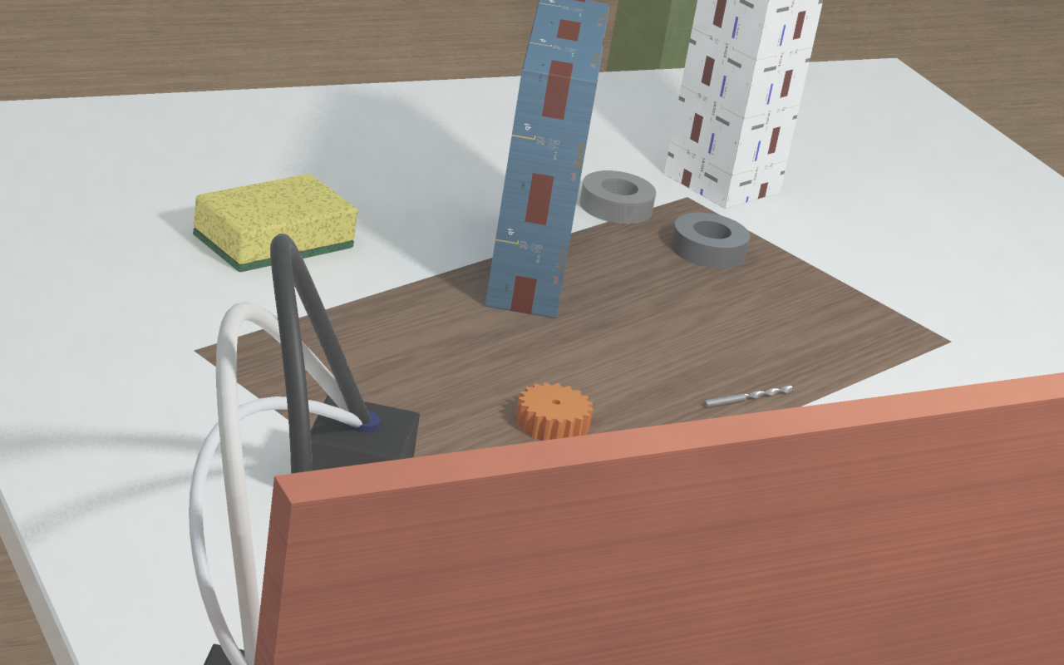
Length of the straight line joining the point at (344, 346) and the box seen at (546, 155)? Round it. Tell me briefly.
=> Looks like 0.2m.
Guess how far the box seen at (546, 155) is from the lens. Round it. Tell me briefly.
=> Looks like 1.6m.
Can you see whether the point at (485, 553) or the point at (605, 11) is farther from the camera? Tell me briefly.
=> The point at (605, 11) is deeper.
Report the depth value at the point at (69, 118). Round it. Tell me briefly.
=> Around 1.8m.
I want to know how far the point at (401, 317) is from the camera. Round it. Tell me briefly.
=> 1.6m from the camera.
